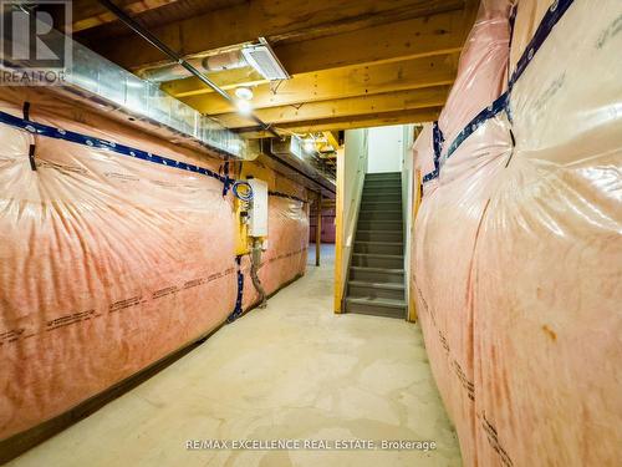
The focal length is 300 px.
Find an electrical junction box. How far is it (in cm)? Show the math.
Pixel: (258, 208)
Opposite edges: (258, 235), (259, 179)
Span in pixels = √((259 - 258)² + (235 - 179)²) = 56 px
Actual span ≈ 75.9 cm
Distance = focal length × actual span / span in pixels = 300 × 75.9 / 56 = 406.6 cm
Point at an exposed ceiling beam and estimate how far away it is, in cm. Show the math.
Pixel: (301, 20)
Opposite edges: (97, 50), (463, 30)
Span in pixels = √((463 - 97)² + (50 - 30)²) = 367 px
Actual span ≈ 268.1 cm
Distance = focal length × actual span / span in pixels = 300 × 268.1 / 367 = 219.2 cm
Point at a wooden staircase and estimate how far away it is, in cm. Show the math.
Pixel: (378, 250)
Opposite edges: (375, 314), (383, 173)
Span in pixels = √((383 - 375)² + (314 - 173)²) = 141 px
Actual span ≈ 221.1 cm
Distance = focal length × actual span / span in pixels = 300 × 221.1 / 141 = 470.4 cm
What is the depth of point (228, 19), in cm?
218.7
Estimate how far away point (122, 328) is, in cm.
250.3
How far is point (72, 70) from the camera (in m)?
2.04
